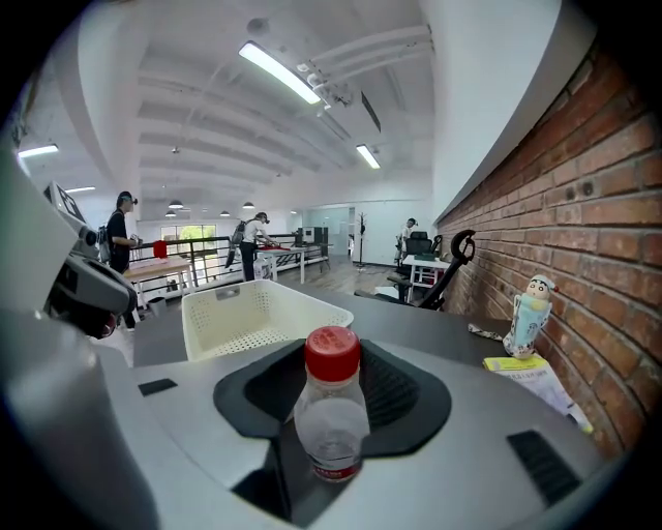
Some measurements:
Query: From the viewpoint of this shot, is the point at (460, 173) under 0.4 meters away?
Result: No
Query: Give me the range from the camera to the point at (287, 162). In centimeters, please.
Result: Around 484.0 centimeters.
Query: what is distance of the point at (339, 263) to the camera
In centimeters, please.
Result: I'd estimate 551.2 centimeters.
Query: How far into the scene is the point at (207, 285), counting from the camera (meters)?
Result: Around 2.631 meters.
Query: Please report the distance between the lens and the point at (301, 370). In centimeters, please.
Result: Roughly 9.1 centimeters from the viewpoint.
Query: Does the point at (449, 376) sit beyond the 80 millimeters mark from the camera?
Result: Yes
